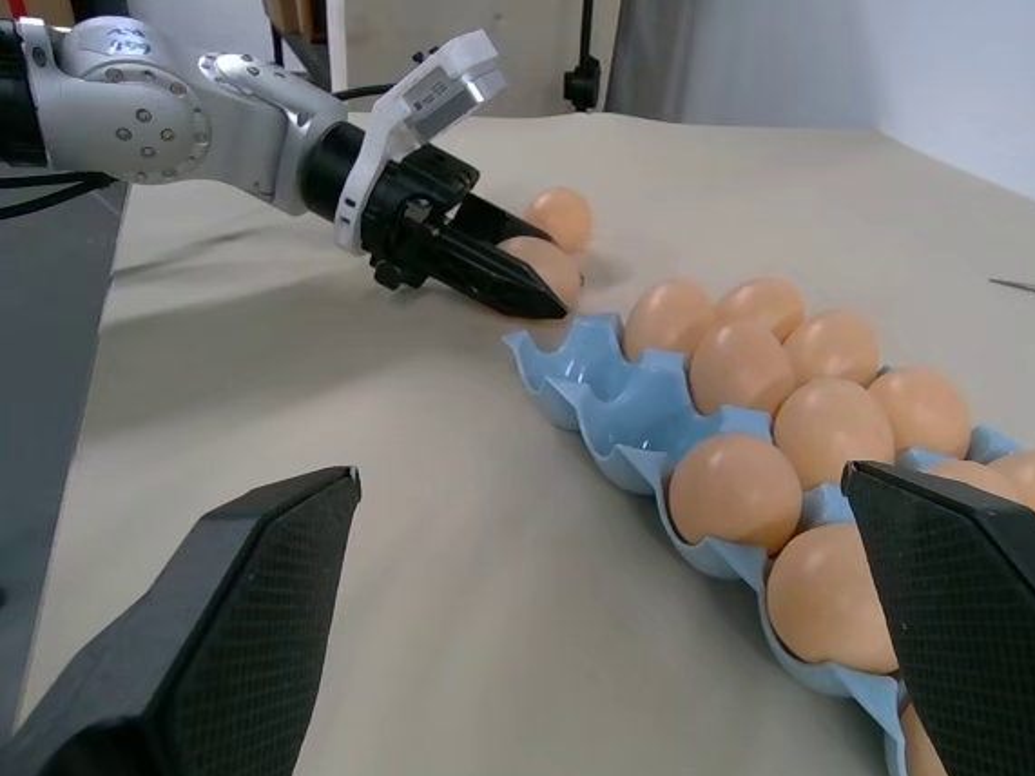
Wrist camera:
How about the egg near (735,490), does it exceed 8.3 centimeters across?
Nope
